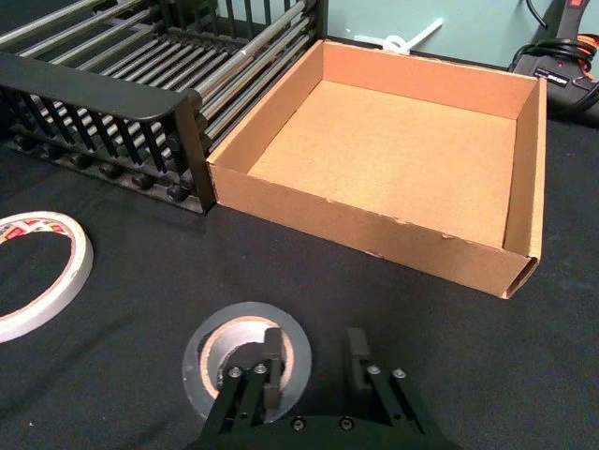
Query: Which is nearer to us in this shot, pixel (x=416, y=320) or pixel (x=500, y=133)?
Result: Pixel (x=416, y=320).
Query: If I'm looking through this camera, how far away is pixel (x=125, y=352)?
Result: Around 19.8 centimetres.
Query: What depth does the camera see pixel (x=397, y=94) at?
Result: Around 36.1 centimetres.
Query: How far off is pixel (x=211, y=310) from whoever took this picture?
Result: Around 21.3 centimetres.
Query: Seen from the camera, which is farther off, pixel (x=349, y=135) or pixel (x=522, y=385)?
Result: Pixel (x=349, y=135).
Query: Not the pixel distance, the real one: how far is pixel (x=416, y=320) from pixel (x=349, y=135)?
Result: Around 17.7 centimetres.
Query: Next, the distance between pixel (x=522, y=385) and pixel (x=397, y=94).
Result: Around 27.7 centimetres.
